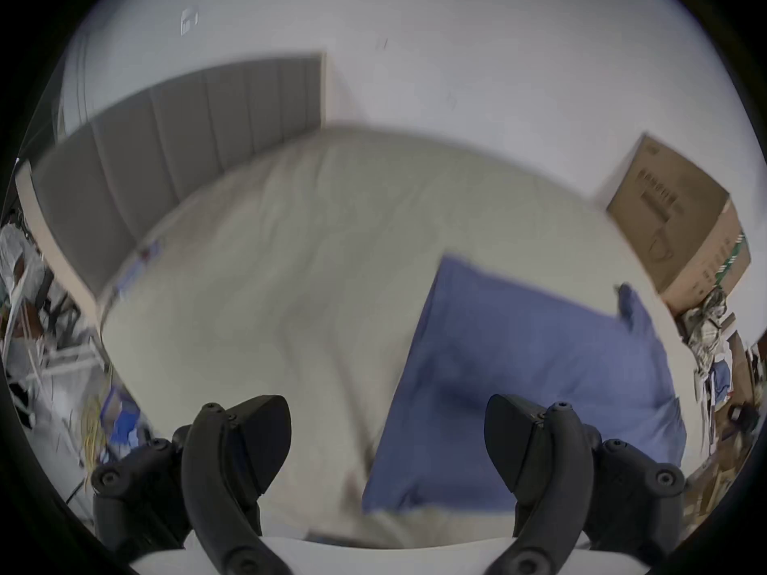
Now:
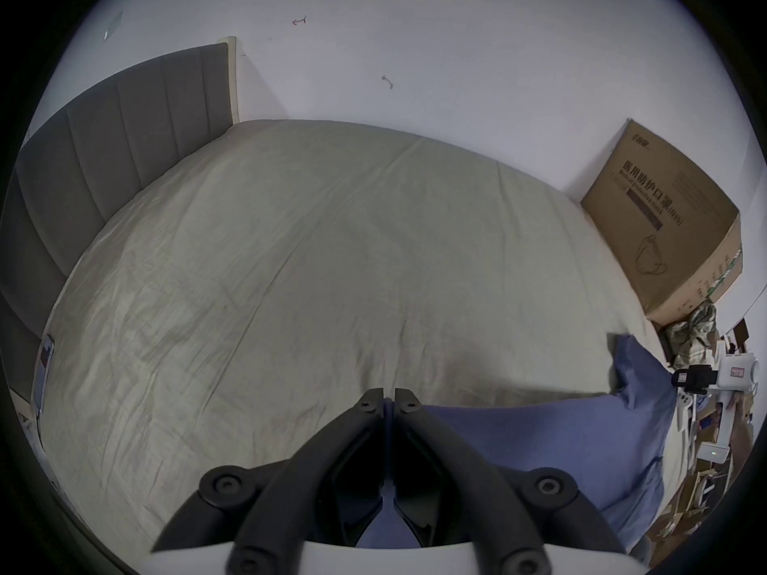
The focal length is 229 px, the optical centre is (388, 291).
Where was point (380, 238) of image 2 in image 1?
[458, 200]
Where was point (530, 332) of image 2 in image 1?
[552, 260]
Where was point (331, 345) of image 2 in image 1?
[438, 238]
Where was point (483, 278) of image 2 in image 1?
[521, 229]
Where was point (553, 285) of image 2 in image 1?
[570, 245]
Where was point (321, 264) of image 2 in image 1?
[427, 205]
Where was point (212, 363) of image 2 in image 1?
[366, 237]
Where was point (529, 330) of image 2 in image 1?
[551, 259]
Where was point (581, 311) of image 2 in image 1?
[592, 264]
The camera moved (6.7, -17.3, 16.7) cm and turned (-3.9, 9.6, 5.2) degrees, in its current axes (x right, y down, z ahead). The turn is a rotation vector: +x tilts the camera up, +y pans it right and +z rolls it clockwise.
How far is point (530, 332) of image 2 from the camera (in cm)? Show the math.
Match in image 1: (552, 260)
Lens distortion: too large to triangulate
Estimated depth ≈ 26.7 cm
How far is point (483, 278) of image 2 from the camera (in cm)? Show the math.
Match in image 1: (521, 229)
Lens distortion: too large to triangulate
Estimated depth ≈ 30.4 cm
